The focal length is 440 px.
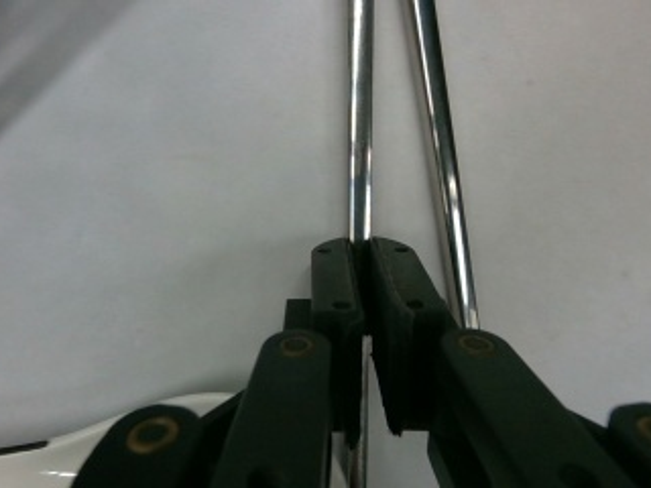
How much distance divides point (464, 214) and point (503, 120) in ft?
0.083

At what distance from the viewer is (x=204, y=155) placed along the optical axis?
4.10 inches

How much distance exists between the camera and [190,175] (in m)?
0.104

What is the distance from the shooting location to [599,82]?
0.111 meters

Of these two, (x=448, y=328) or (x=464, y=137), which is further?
(x=464, y=137)

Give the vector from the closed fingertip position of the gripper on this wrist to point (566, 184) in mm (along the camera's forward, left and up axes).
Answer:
(0, -52, 22)

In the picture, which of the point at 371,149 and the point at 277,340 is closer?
the point at 277,340

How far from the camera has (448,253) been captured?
112mm

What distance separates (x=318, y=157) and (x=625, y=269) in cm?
8.6

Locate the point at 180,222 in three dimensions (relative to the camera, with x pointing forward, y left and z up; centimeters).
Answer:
(10.5, 3.5, 0.5)

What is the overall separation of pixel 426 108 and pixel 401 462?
3.41 inches

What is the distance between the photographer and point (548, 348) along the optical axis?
0.116 metres

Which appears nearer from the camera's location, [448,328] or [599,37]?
[448,328]

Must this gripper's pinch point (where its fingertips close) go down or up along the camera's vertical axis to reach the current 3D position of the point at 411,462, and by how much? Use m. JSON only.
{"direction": "down", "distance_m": 0.048}

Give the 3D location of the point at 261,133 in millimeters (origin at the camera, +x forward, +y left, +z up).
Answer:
(105, 15, 26)

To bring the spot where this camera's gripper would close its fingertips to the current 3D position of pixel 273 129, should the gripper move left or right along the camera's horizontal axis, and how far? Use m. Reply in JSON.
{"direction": "left", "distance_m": 0.022}

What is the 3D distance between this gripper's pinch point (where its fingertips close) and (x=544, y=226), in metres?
0.048

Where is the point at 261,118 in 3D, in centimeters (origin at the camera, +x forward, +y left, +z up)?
(10.5, 1.5, 3.0)

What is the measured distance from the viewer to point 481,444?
0.054 meters

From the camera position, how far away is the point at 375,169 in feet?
0.354

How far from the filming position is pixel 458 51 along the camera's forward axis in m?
0.107

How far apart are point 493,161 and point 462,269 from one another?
0.092ft

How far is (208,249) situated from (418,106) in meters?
0.062

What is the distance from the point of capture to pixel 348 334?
7.1 centimetres

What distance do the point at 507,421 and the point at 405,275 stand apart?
1.31 inches
